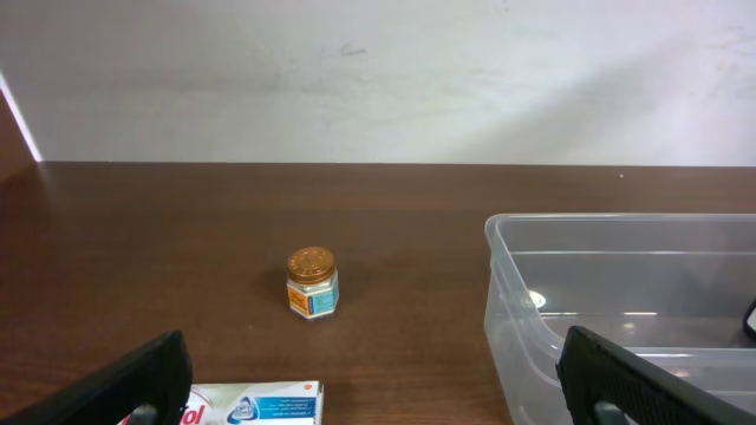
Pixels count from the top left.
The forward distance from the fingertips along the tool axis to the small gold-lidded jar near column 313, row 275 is 0.192 meters.
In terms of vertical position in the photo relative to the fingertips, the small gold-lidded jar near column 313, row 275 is further up.
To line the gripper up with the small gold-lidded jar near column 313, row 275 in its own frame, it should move 0.055 meters to the left and 0.114 meters down.
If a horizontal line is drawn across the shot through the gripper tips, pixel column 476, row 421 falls below it.
